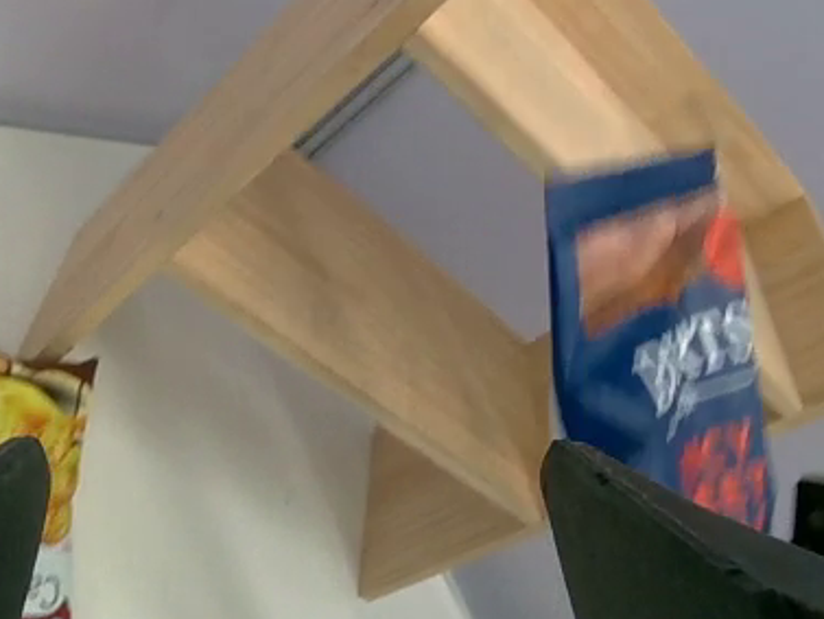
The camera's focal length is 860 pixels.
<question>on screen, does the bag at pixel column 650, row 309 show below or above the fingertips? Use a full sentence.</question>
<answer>In the shot, the bag at pixel column 650, row 309 is above the fingertips.</answer>
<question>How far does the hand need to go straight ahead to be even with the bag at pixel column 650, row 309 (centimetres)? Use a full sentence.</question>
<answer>The along-axis distance from the fingertips to the bag at pixel column 650, row 309 works out to 11 cm.</answer>
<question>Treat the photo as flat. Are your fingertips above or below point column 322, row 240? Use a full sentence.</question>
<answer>The fingertips appear below point column 322, row 240 in the photo.</answer>
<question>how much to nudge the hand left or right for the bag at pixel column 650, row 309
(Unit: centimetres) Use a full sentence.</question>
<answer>The lateral offset of the bag at pixel column 650, row 309 from the gripper fingertips is 11 cm to the right.</answer>
